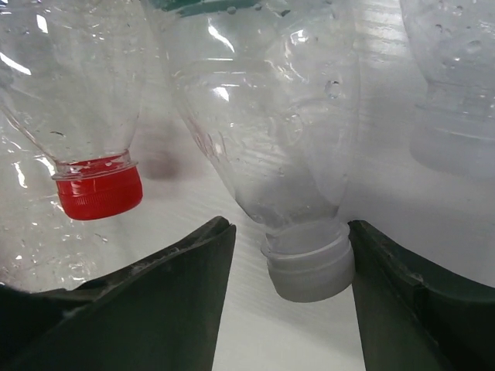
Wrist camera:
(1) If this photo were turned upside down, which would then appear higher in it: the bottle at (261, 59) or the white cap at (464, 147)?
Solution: The white cap
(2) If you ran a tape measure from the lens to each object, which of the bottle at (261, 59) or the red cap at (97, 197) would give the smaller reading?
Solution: The bottle
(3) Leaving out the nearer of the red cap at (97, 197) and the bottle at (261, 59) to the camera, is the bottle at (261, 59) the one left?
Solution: No
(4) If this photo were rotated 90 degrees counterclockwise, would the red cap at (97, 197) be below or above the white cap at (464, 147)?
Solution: Below
